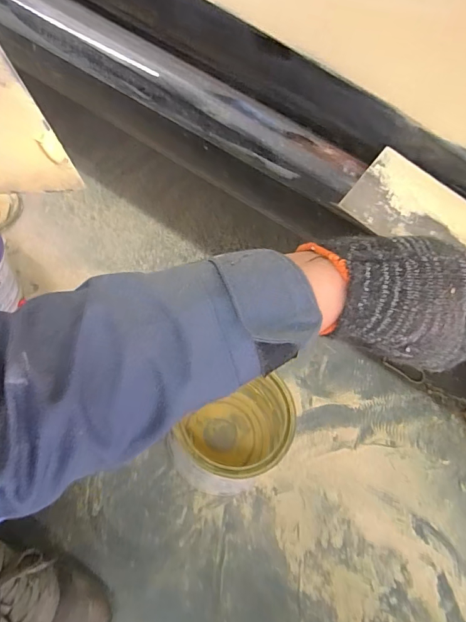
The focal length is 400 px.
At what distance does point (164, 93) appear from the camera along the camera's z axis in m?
0.384

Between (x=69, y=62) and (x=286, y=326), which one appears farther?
(x=69, y=62)

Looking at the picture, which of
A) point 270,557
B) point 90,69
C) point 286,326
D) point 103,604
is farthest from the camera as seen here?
point 270,557

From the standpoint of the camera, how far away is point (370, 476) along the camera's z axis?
654 mm

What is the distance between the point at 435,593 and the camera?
1.948 ft

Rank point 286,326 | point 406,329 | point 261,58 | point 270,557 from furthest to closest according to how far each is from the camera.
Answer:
point 270,557 → point 261,58 → point 406,329 → point 286,326

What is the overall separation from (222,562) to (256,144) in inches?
20.82

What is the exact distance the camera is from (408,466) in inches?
26.52

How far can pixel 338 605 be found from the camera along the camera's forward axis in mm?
564

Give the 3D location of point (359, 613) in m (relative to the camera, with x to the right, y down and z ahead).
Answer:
(0.158, 0.386, 0.565)

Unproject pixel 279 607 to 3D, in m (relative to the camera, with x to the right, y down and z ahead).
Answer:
(0.054, 0.373, 0.545)

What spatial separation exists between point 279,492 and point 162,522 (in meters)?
0.174

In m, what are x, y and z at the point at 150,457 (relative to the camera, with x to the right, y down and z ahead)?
(-0.126, 0.213, 0.603)

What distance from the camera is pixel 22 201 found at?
0.810 metres

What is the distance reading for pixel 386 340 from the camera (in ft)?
0.769

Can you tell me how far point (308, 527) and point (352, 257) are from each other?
20.25 inches

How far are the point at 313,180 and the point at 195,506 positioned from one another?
464 mm

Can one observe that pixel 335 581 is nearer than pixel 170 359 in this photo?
No

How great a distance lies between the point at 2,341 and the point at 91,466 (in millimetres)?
82

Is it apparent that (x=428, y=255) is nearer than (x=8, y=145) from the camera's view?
Yes

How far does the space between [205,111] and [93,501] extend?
1.706 feet

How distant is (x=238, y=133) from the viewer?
0.371 m

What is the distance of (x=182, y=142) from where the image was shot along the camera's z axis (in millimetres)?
420
